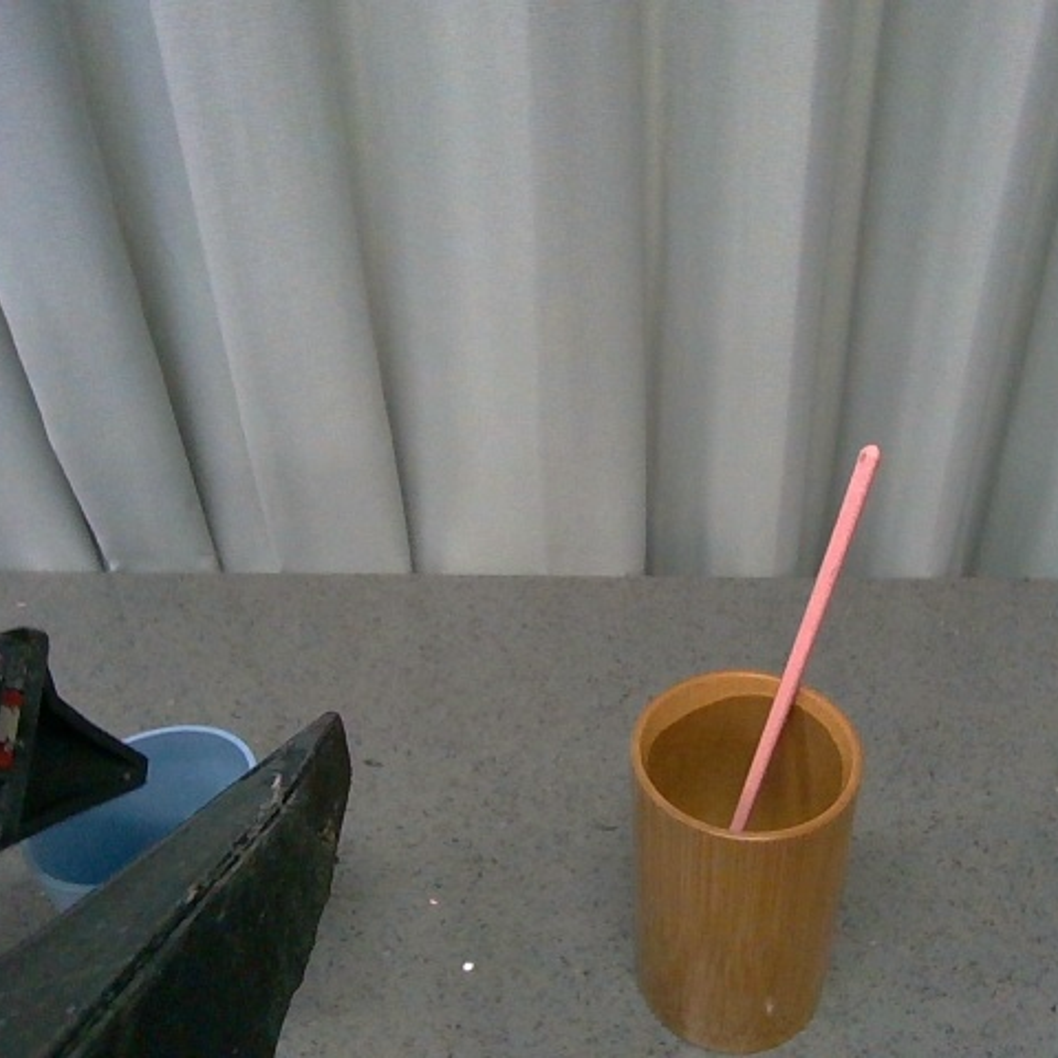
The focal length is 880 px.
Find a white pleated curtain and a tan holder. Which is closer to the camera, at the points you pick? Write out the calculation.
White pleated curtain: pixel (578, 265), depth ≈ 52.0 cm
Tan holder: pixel (750, 871), depth ≈ 28.2 cm
Depths: 28.2 < 52.0
Answer: tan holder
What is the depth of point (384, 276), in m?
0.554
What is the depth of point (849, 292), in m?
0.583
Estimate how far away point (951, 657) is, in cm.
55.9
